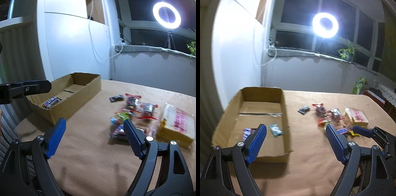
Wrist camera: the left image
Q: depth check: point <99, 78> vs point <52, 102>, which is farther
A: point <99, 78>
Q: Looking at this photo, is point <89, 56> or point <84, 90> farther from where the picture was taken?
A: point <89, 56>
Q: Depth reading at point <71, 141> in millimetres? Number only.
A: 182
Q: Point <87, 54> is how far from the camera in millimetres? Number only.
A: 534
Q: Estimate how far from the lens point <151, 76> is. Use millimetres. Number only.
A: 700
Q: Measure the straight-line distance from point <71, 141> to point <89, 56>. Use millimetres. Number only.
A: 515
